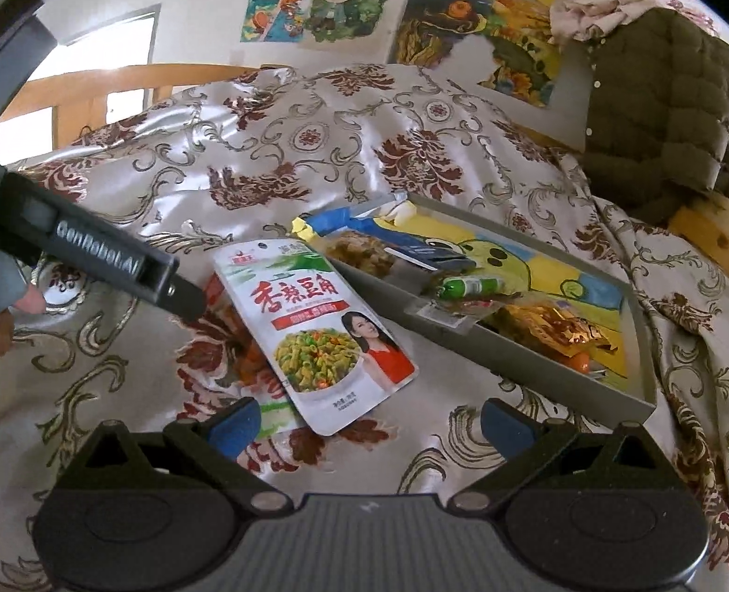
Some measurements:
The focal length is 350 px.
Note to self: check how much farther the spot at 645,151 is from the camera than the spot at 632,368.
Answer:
28.3 cm
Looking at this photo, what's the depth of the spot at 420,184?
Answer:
53.9 cm
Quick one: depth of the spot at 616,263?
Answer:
43.5 cm
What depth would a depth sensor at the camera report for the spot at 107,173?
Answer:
28.8 cm
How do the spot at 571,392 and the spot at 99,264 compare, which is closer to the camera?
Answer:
The spot at 99,264
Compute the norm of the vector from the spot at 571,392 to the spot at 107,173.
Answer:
48.8 cm
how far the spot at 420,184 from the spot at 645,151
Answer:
55.7 cm
